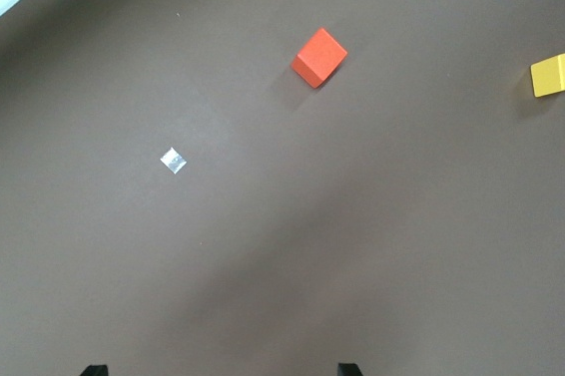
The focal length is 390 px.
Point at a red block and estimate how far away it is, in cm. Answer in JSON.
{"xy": [321, 55], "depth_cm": 50.9}
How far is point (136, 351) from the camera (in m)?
0.580
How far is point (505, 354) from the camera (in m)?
0.638
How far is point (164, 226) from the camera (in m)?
0.561
